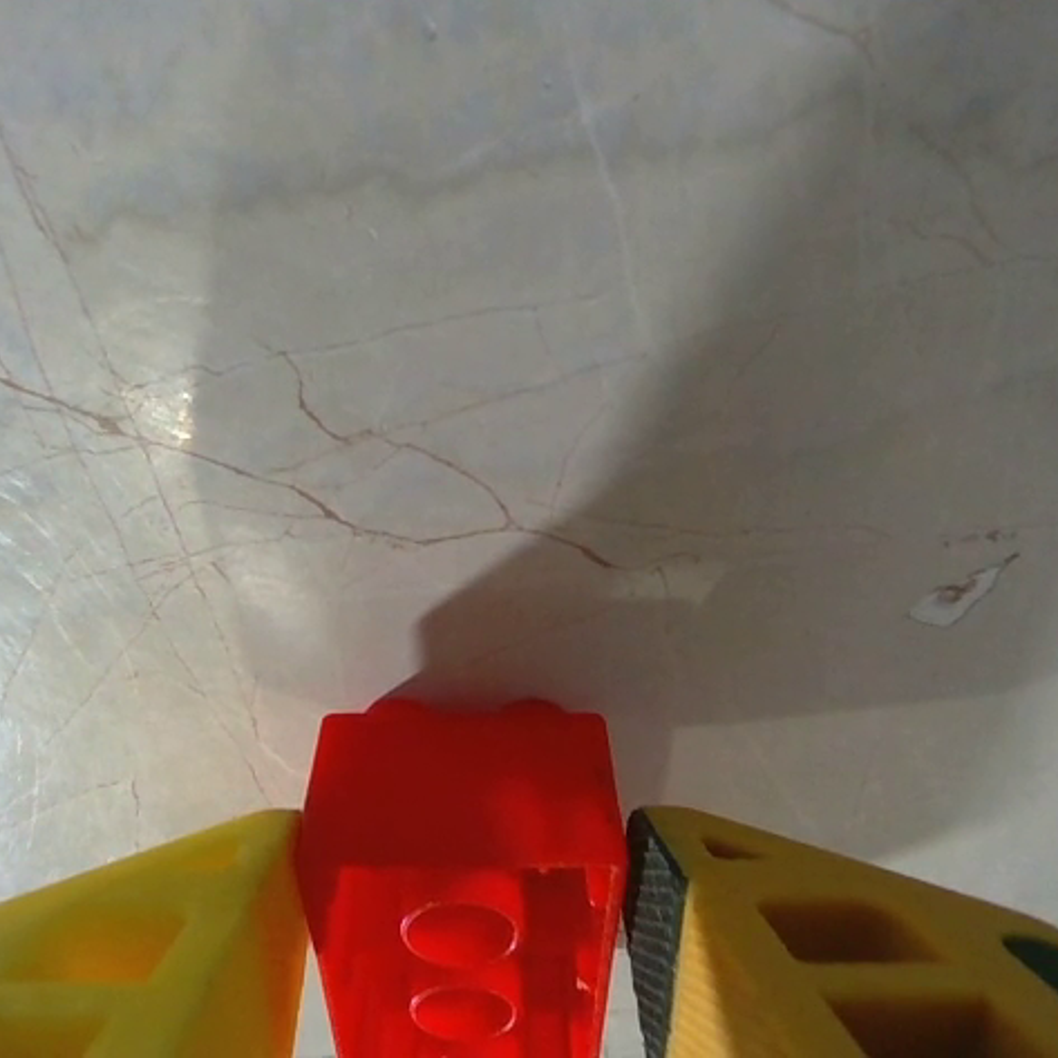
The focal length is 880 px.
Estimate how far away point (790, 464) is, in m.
0.085
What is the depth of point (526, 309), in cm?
7.7
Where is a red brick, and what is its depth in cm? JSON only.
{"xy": [461, 801], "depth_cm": 8.7}
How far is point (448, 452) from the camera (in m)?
0.085
